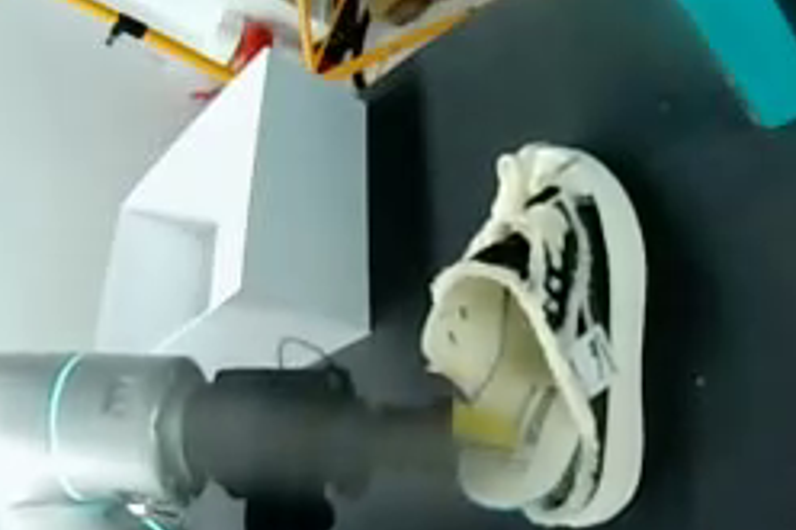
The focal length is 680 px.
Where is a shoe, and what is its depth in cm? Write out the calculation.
Position in the image: (534, 329)
Edges: (425, 333), (640, 337)
Size in pixels = sqrt((640 - 425)^2 + (337 - 333)^2) = 215 px
True size: about 13.1 cm
Depth = focal length * true size / size in pixels = 680 * 13.1 / 215 = 41.4 cm
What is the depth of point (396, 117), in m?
0.69
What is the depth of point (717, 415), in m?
0.38
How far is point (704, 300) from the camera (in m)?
0.41
